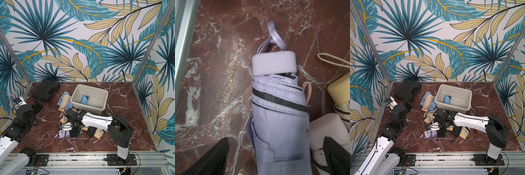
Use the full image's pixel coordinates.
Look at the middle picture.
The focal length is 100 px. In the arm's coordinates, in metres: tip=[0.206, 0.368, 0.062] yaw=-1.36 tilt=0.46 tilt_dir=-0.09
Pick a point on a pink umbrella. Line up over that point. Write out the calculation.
Pink umbrella: pixel (331, 125)
Where the gripper would land: (277, 141)
Offset right in the image ≈ 0.067 m
Offset up in the image ≈ 0.007 m
Image right, in the arm's axes = (cos(yaw), sin(yaw)) = (cos(-1.36), sin(-1.36)) = (0.209, -0.978)
Image up, in the arm's axes = (-sin(yaw), cos(yaw)) = (0.978, 0.209)
Move = offset right * image right + offset up * image up = 0.067 * (0.209, -0.978) + 0.007 * (0.978, 0.209) = (0.021, -0.064) m
Target = tip + move = (0.206, 0.368) + (0.021, -0.064) = (0.227, 0.304) m
Distance to move = sqrt(0.021^2 + (-0.064)^2) = 0.067 m
Lined up already (within 0.02 m)? 0.067 >= 0.02, so no
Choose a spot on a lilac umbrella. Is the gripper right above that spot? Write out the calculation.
Lilac umbrella: pixel (280, 115)
Where the gripper would land: (277, 141)
Offset right in the image ≈ 0.003 m
Offset up in the image ≈ 0.024 m
Image right, in the arm's axes = (cos(yaw), sin(yaw)) = (cos(-1.36), sin(-1.36)) = (0.209, -0.978)
Image up, in the arm's axes = (-sin(yaw), cos(yaw)) = (0.978, 0.209)
Move = offset right * image right + offset up * image up = 0.003 * (0.209, -0.978) + 0.024 * (0.978, 0.209) = (0.024, 0.002) m
Target = tip + move = (0.206, 0.368) + (0.024, 0.002) = (0.230, 0.370) m
Distance to move = sqrt(0.024^2 + 0.002^2) = 0.024 m
Lined up (within 0.02 m)? 0.024 >= 0.02, so no
